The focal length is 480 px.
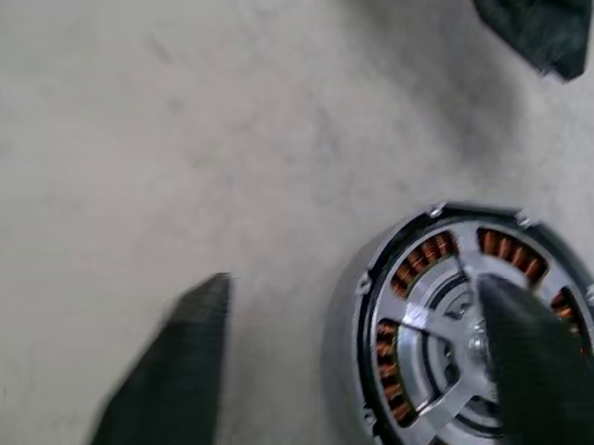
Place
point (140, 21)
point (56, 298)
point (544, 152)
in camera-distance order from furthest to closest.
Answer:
point (544, 152), point (140, 21), point (56, 298)

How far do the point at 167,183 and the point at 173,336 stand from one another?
0.214 feet

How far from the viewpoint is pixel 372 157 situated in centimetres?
16.3

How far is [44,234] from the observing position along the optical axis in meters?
0.122

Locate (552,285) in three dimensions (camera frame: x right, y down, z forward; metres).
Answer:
(0.073, 0.018, 0.135)

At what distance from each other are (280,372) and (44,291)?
6.3 centimetres

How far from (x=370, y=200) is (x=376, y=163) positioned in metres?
0.015

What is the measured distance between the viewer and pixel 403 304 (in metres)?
0.125

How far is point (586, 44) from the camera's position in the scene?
0.489 feet

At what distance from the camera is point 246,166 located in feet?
0.481

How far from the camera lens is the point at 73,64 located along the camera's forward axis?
0.456 feet

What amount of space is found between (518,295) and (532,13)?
99 millimetres

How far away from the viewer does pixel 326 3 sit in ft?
0.586

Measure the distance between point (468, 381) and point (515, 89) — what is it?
0.133 metres

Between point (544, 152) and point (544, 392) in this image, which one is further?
point (544, 152)

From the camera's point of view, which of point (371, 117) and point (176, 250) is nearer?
point (176, 250)

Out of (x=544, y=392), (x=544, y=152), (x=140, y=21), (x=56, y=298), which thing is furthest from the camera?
(x=544, y=152)

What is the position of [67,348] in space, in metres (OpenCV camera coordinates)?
(-0.056, 0.031, 0.116)

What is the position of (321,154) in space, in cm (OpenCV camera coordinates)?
(0.8, -2.2, 15.7)

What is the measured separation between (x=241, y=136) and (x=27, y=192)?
0.062m

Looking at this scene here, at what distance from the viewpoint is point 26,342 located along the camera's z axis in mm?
113

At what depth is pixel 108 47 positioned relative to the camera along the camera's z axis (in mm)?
144
